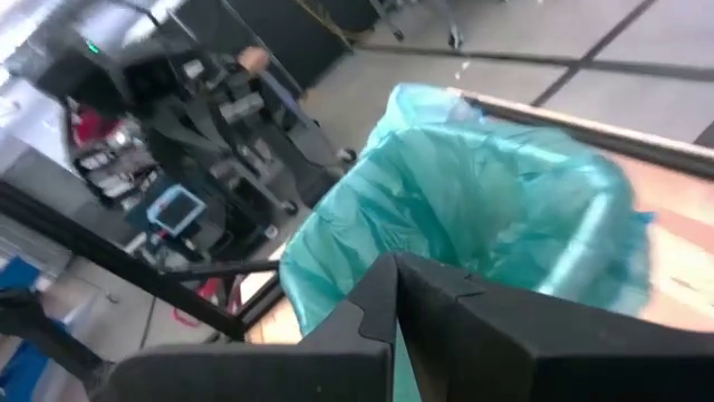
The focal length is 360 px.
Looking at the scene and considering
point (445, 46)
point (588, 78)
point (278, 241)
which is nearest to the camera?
point (588, 78)

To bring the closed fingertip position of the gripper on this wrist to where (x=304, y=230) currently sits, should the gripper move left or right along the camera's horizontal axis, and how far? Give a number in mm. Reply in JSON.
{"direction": "left", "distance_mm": 61}

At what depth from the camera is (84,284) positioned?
14.148 ft

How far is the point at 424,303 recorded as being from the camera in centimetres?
7.6

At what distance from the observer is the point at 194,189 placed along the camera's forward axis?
2553mm

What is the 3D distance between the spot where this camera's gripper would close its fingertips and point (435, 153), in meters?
0.225

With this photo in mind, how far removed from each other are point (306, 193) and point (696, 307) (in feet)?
1.880

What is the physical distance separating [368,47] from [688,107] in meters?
3.563

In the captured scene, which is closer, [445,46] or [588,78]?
[588,78]

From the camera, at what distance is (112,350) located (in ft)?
10.742

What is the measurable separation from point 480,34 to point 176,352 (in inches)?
127.30

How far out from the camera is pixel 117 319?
3.682m

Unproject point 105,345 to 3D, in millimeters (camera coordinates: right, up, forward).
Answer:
(-2434, -1368, 3446)

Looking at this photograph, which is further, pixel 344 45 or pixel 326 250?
pixel 344 45

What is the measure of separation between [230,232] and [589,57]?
8.534ft

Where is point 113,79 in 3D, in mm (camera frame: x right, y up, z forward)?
(-228, 114, 333)

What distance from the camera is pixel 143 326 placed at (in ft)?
10.475

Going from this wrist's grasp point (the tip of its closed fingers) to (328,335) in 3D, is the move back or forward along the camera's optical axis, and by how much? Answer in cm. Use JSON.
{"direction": "back", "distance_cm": 5.0}

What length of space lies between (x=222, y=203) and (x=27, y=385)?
2.561 metres

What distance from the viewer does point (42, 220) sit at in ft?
1.913

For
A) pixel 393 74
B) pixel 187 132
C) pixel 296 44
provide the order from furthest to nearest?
pixel 296 44
pixel 393 74
pixel 187 132

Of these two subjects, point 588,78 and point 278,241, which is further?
point 278,241

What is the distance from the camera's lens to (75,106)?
338 millimetres

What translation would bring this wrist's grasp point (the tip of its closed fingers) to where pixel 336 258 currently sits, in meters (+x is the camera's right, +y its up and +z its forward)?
(-0.030, -0.030, 0.212)

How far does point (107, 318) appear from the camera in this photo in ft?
12.787

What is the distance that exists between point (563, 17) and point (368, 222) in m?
2.576

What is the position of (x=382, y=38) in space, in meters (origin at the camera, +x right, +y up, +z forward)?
(0.277, 1.920, 4.207)
